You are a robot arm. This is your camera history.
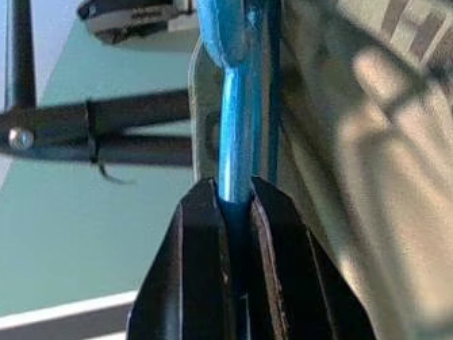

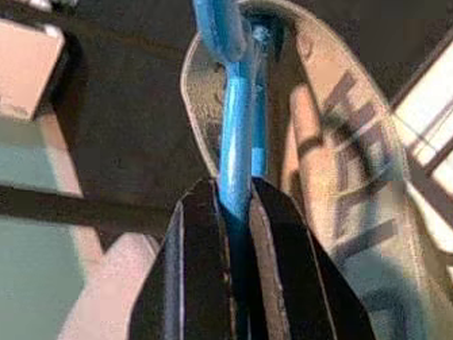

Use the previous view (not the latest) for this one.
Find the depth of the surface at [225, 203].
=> 3.6 in.
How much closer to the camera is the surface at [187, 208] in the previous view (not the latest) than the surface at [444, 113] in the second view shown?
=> 28.6 in.
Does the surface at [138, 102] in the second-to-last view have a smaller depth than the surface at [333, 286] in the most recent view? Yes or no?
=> No.
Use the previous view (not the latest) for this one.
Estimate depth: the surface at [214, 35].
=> 3.0 in.
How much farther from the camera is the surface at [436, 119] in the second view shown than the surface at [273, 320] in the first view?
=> 29.6 in.
